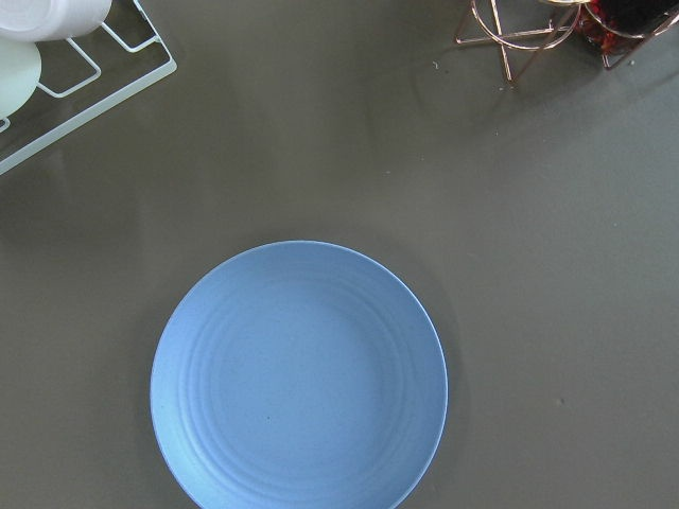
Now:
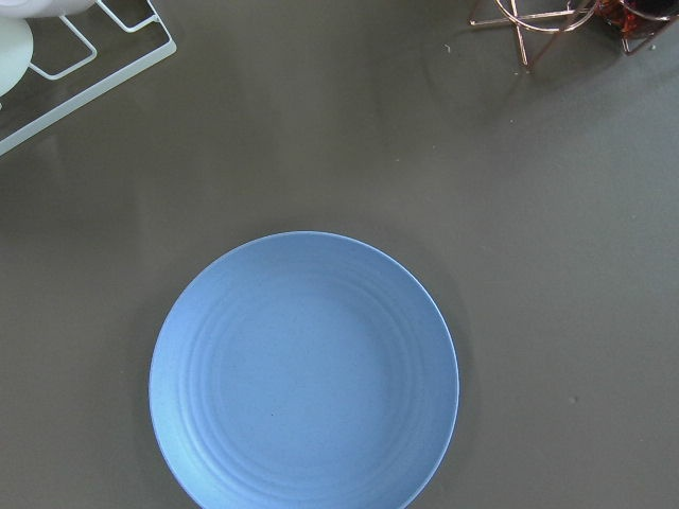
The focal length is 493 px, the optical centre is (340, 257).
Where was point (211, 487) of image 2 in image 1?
[210, 487]
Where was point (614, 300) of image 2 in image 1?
[598, 305]
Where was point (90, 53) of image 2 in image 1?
[95, 72]
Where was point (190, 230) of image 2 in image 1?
[189, 240]
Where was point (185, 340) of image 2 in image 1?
[184, 346]
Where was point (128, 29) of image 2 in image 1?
[131, 49]
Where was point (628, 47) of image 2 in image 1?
[608, 62]
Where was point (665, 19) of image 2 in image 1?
[641, 37]
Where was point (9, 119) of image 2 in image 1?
[16, 136]
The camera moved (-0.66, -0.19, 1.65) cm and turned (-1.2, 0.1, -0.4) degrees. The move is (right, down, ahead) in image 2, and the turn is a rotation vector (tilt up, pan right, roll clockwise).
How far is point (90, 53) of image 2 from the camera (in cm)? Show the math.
Same point in image 1: (95, 72)
Lens distortion: small
Without the rotation = (95, 72) rotated by (1.2, -0.1, 0.4) degrees = (93, 58)
Disparity in y = 58 − 53 = 5 px, too small to triangulate
Depth ≈ 40.2 cm
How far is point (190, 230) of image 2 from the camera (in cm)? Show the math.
Same point in image 1: (189, 240)
Lens distortion: small
Without the rotation = (189, 240) rotated by (1.2, -0.1, 0.4) degrees = (188, 229)
Disparity in x = 188 − 190 = -2 px, too small to triangulate
Depth ≈ 39.4 cm
